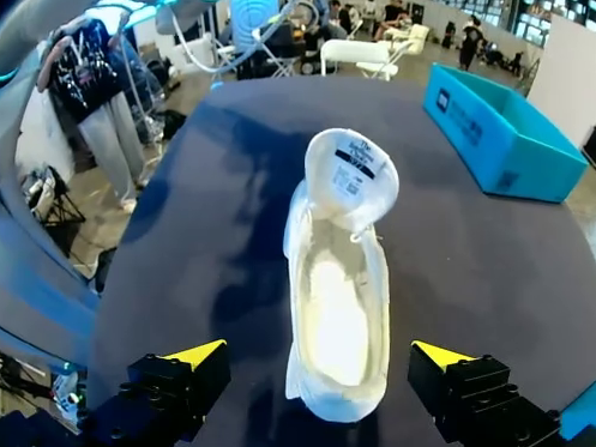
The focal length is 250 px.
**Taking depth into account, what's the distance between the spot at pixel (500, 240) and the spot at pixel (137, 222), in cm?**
Approximately 60.1cm.

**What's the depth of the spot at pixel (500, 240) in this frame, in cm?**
Approximately 30.7cm.

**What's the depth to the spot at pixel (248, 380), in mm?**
Approximately 219mm.

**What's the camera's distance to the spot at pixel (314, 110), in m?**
Approximately 0.570m.

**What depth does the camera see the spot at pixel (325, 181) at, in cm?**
Approximately 20.5cm.

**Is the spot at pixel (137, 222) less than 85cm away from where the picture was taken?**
Yes.

